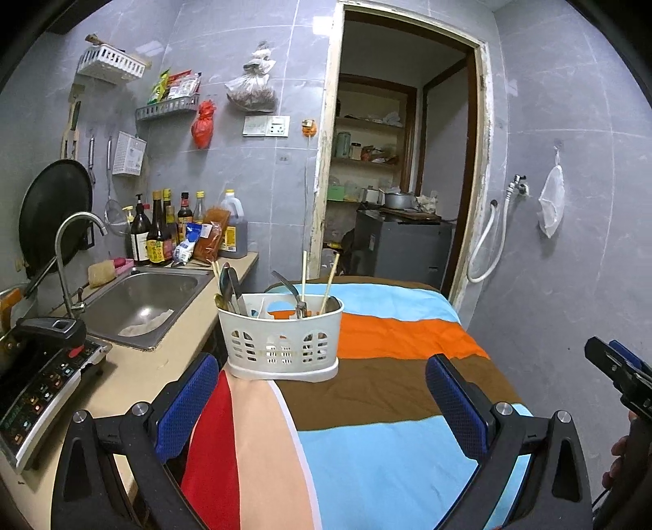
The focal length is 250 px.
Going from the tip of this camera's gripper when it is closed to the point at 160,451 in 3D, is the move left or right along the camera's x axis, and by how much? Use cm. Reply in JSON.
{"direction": "left", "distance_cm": 5.0}

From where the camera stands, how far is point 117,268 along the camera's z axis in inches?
25.70

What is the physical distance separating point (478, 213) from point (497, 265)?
0.845ft

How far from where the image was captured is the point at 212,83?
0.691 meters

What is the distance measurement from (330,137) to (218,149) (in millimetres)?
438

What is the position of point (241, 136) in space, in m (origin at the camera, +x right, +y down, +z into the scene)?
(-0.306, -0.558, 0.800)

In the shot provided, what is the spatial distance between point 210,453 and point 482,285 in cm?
127.3

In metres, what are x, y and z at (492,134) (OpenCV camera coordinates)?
(0.779, -0.681, 0.795)

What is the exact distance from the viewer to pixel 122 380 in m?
0.298

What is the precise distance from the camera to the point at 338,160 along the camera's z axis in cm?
208.8

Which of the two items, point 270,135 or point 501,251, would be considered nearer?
point 270,135

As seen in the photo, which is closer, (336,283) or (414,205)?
(336,283)

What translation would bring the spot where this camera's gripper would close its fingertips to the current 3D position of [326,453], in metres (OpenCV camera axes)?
(0.005, 0.174, 0.129)

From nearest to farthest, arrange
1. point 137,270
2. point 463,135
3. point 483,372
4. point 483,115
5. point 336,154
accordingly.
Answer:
1. point 483,372
2. point 137,270
3. point 483,115
4. point 463,135
5. point 336,154

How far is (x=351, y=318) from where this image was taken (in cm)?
56.6

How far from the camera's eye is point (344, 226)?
7.309 ft

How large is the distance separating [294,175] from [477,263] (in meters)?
0.911

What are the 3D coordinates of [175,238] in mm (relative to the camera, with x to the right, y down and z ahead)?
(-563, -175, 835)

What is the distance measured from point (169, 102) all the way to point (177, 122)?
133 millimetres

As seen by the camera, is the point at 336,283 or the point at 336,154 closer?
the point at 336,283

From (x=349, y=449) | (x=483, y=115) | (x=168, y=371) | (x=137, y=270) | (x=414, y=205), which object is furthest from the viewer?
(x=414, y=205)

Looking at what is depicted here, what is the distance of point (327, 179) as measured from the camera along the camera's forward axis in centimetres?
92.7

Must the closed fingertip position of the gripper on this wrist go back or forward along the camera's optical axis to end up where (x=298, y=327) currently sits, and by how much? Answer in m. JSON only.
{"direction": "forward", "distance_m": 0.208}

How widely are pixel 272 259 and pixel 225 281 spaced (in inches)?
25.82

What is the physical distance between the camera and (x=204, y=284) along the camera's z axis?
2.177ft

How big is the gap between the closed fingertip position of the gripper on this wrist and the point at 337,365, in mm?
291

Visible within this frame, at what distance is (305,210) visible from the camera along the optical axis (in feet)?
3.069
